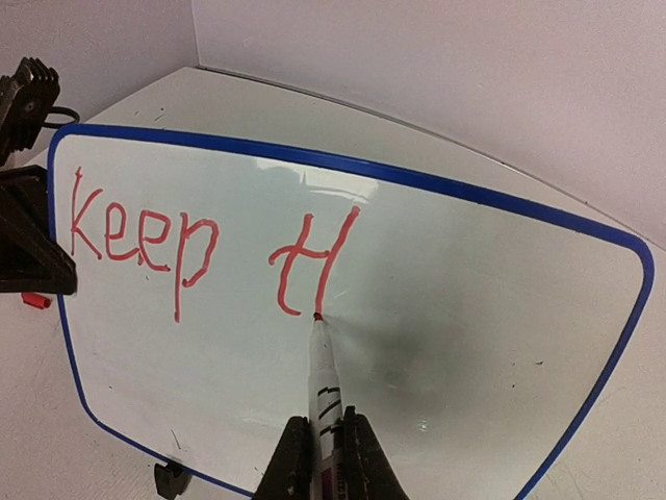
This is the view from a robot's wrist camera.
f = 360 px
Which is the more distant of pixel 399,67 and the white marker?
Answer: pixel 399,67
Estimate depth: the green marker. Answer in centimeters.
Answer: green marker not found
